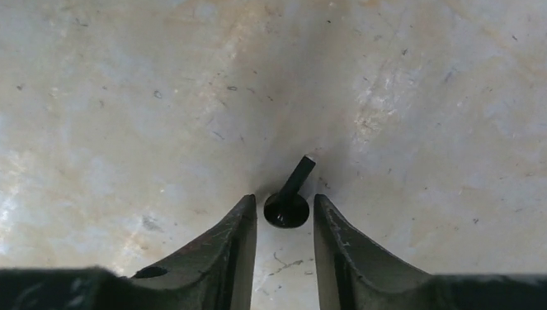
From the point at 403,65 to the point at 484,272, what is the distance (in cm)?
10.7

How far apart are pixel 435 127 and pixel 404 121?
0.013 m

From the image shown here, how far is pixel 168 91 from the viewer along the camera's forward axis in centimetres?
13.8

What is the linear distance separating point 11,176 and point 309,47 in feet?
0.448

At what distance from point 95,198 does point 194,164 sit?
4.8 cm

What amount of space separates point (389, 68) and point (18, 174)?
0.158m

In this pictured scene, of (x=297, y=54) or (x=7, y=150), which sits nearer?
(x=297, y=54)

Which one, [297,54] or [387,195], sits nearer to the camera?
[297,54]

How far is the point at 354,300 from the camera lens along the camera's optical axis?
0.063 meters

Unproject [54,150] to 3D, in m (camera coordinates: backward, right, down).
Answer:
(-0.151, -0.090, -0.002)

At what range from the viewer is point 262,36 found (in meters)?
0.127

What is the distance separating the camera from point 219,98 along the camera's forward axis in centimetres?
13.7

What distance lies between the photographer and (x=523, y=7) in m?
0.117

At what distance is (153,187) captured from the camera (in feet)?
0.507

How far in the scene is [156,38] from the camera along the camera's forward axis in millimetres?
130

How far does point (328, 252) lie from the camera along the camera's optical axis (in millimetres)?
101

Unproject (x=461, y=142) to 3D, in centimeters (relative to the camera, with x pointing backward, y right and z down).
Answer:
(-13.8, 7.5, -0.5)

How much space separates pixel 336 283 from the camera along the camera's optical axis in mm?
86

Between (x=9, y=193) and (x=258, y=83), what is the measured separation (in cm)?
12.0

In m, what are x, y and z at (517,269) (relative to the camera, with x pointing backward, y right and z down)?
(-0.160, 0.115, 0.053)

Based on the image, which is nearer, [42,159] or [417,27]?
[417,27]
